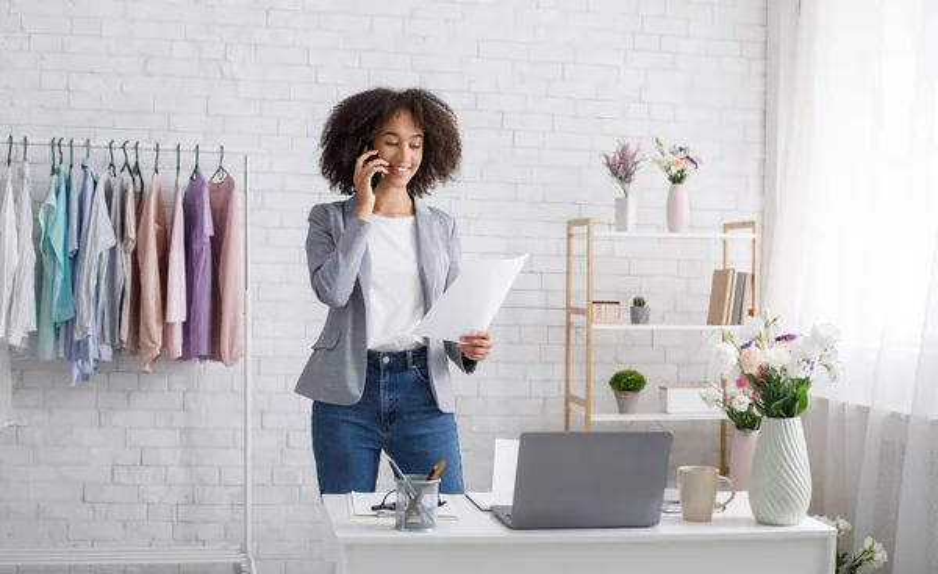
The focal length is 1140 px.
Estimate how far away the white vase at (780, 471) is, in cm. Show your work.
Endpoints: (780, 418), (780, 525)
Actual size ≈ 22.9 cm
Apparent size = 525 − 418 = 107 px
Distance = focal length × actual size / apparent size = 1140 × 22.9 / 107 = 244.0 cm
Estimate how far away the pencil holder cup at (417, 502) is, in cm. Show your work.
Endpoints: (417, 474), (417, 530)
Actual size ≈ 11.1 cm
Apparent size = 530 − 474 = 56 px
Distance = focal length × actual size / apparent size = 1140 × 11.1 / 56 = 226.0 cm
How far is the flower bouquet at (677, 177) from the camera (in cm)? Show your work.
Endpoints: (678, 145), (673, 232)
Actual size ≈ 36.3 cm
Apparent size = √((678 − 673)² + (232 − 145)²) = 87 px
Distance = focal length × actual size / apparent size = 1140 × 36.3 / 87 = 475.7 cm
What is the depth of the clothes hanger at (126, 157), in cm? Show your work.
Endpoints: (126, 140), (130, 175)
Actual size ≈ 14.0 cm
Apparent size = √((130 − 126)² + (175 − 140)²) = 35 px
Distance = focal length × actual size / apparent size = 1140 × 14.0 / 35 = 456.0 cm
